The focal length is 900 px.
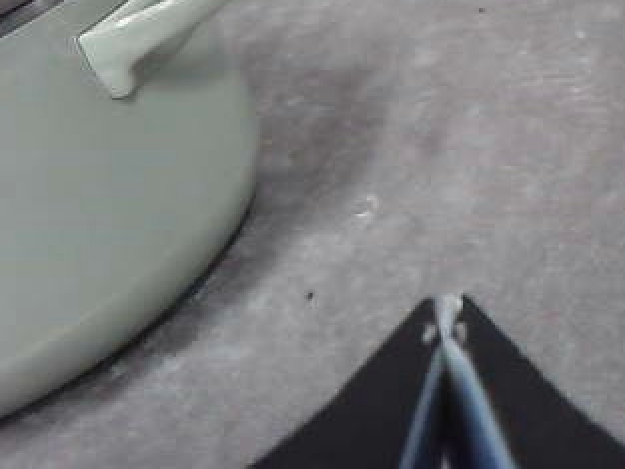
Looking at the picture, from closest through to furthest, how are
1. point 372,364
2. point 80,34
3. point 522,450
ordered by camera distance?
point 522,450 → point 372,364 → point 80,34

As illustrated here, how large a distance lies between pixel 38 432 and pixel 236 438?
7.9 centimetres

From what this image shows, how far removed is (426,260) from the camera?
34.5 centimetres

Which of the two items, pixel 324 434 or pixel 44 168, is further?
pixel 44 168

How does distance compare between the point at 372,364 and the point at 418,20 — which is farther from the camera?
the point at 418,20

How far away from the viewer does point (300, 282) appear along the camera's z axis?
0.36m

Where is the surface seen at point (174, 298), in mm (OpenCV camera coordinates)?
(-51, 24, 356)

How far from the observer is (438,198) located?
37.5 centimetres

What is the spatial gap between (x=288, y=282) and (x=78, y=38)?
0.12m

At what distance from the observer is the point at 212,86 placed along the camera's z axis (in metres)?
0.35

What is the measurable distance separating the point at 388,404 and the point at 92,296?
9.38 inches

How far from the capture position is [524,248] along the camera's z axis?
1.088 feet

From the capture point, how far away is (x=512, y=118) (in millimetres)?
405

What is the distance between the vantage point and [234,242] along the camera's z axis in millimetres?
399

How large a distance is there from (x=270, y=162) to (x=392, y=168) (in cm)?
6.9

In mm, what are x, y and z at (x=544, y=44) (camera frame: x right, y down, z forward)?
(119, -98, 449)

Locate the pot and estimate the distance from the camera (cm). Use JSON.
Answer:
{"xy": [10, 208], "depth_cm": 29.7}

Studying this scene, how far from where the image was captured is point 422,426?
102mm
